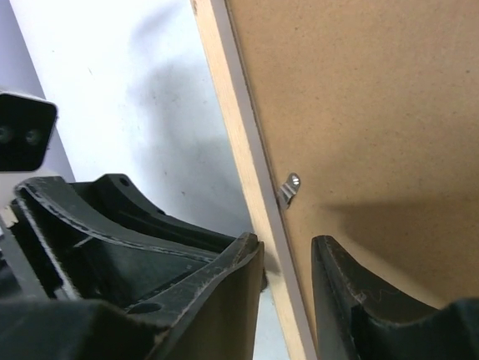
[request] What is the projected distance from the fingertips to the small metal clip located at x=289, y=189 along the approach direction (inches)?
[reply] Around 1.3 in forward.
